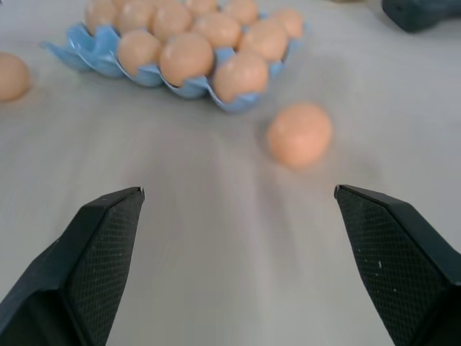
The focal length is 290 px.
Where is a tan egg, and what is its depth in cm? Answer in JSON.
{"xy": [217, 27], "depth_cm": 26.5}
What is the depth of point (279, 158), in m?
0.20
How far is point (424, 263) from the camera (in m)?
0.06
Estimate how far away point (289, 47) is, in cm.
27.9
